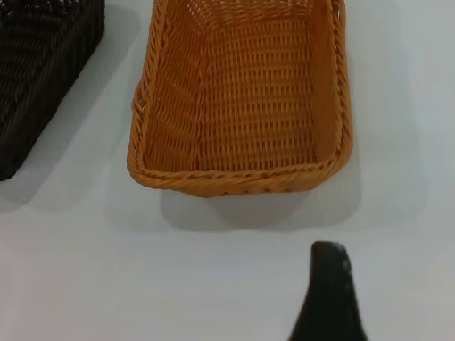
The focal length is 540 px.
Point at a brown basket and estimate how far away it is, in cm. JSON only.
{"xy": [242, 103], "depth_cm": 59.2}
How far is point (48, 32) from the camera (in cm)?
69.4
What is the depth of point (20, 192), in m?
0.587
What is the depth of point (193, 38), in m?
0.633
